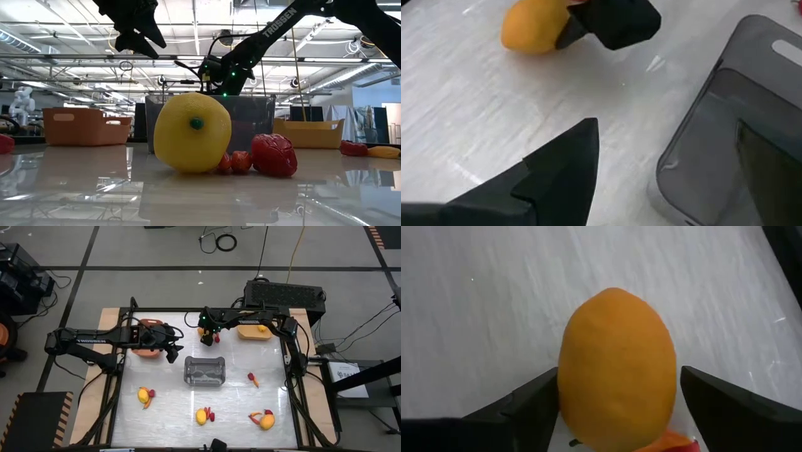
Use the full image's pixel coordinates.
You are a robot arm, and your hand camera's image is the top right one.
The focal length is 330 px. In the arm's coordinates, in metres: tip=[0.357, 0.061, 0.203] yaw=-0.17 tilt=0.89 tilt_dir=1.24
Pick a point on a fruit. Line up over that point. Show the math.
Fruit: pixel (537, 23)
Spot straight below the gripper: (604, 220)
Offset right in the picture ≈ -0.076 m
Offset up in the picture ≈ 0.160 m
Picture right, in the arm's axes = (cos(yaw), sin(yaw)) = (cos(-0.17), sin(-0.17)) = (0.986, -0.169)
Picture up, in the arm's axes = (-sin(yaw), cos(yaw)) = (0.169, 0.986)
Move = offset right × picture right + offset up × picture up = -0.076 × (0.986, -0.169) + 0.160 × (0.169, 0.986) = (-0.048, 0.171) m
New position = tip + move = (0.357, 0.061) + (-0.048, 0.171) = (0.309, 0.232) m
Distance to move = √((-0.048)² + 0.171²) = 0.178 m
Already lined up (within 0.02 m)? 0.178 ≥ 0.02, so no
